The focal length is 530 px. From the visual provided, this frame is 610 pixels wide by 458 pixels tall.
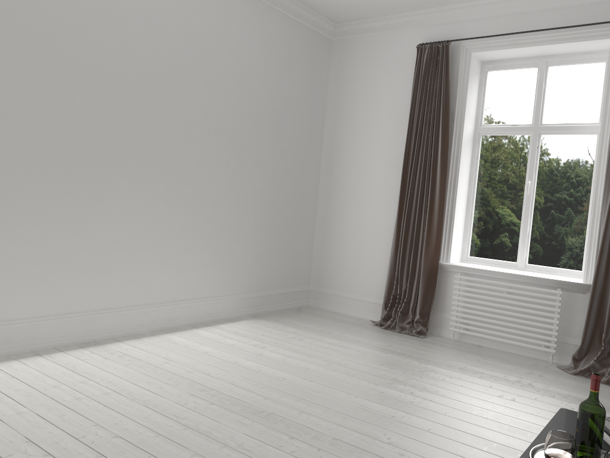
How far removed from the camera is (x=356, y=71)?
551 centimetres

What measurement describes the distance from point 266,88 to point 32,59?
2.17m

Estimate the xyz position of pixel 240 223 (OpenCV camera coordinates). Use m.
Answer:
(-0.59, -0.05, 4.84)

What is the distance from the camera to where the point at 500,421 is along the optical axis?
9.56 feet

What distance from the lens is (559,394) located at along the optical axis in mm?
3482

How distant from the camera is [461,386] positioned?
3.47 meters

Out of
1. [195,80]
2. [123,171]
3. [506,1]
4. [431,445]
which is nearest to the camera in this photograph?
[431,445]

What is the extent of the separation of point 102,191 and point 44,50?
37.8 inches

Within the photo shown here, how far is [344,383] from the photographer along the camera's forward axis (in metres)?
3.32

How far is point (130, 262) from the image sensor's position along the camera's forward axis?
155 inches

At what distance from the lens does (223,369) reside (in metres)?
3.37

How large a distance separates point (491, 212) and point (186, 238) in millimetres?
2834

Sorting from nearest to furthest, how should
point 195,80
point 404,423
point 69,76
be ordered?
1. point 404,423
2. point 69,76
3. point 195,80

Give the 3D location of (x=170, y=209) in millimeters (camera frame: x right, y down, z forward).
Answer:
(-1067, -158, 4179)

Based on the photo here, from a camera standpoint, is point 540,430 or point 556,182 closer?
point 540,430

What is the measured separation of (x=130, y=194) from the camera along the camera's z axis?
3.88 m

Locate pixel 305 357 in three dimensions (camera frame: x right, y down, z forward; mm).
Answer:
(2, 924, 3801)

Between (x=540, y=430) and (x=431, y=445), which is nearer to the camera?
(x=431, y=445)

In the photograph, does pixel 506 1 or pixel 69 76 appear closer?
pixel 69 76

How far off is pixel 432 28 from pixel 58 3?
3.27 meters

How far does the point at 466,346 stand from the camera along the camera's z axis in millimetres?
4564

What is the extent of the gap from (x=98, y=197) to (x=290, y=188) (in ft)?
7.01

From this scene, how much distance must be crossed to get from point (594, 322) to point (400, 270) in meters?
1.66
